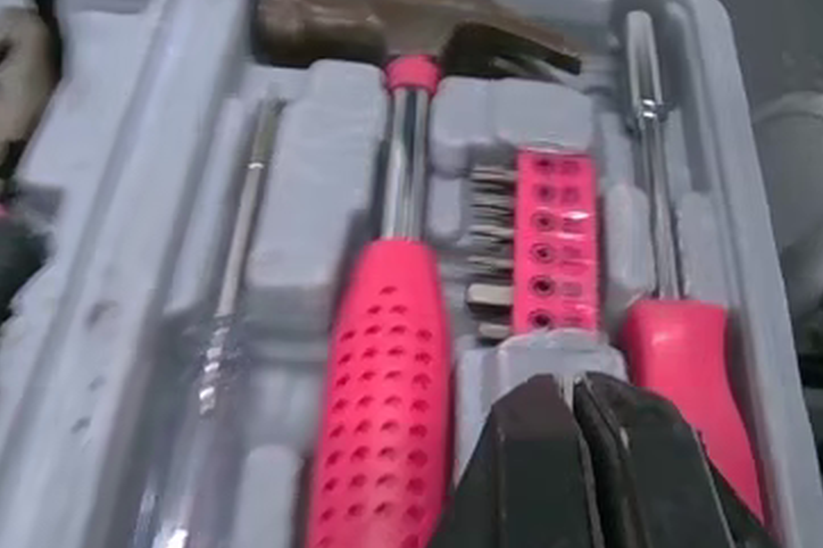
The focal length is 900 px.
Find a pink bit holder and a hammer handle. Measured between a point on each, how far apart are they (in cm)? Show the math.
Pink bit holder: at (553, 230), depth: about 17.4 cm
Hammer handle: at (358, 449), depth: about 14.2 cm
Gap across the image: about 5.0 cm
Depth gap = 17.4 - 14.2 = 3.2 cm
Total distance = sqrt(gap across the image^2 + depth gap^2) = sqrt(5.0^2 + 3.2^2) = 5.9 cm
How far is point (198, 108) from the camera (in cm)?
17.6
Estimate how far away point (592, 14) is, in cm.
21.6
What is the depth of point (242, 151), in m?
0.176
